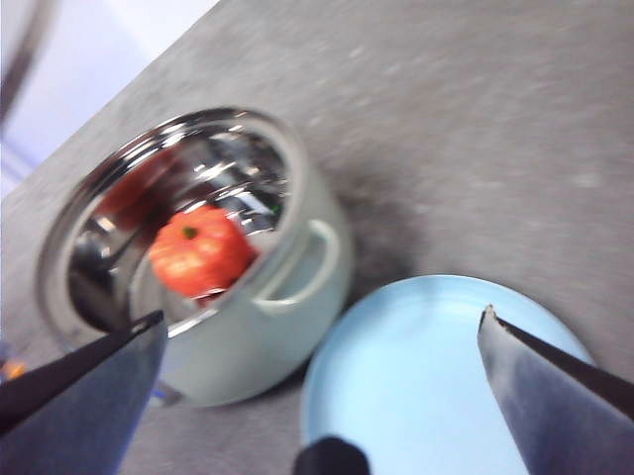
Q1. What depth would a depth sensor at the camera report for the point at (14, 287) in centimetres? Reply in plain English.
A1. It's 58.7 cm away.

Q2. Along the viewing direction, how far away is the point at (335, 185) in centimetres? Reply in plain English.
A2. Estimated at 49.5 cm.

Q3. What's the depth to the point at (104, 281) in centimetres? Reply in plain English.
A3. Somewhere near 39.1 cm.

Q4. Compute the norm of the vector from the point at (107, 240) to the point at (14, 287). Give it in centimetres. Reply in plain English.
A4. Best guess: 28.7 cm.

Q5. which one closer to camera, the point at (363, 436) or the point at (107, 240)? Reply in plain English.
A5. The point at (363, 436) is in front.

